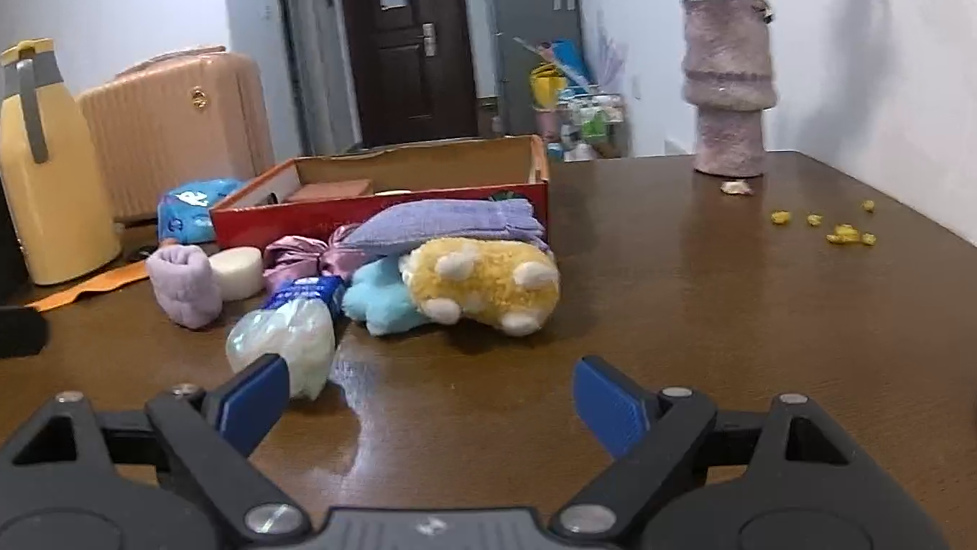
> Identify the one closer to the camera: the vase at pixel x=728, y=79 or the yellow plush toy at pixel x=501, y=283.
the yellow plush toy
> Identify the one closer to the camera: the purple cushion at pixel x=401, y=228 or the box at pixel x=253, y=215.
the purple cushion
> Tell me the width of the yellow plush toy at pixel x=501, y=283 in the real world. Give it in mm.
about 51 millimeters
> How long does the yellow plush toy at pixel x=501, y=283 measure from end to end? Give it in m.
about 0.100 meters
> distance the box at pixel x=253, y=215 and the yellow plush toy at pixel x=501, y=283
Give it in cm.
about 27.5 centimeters
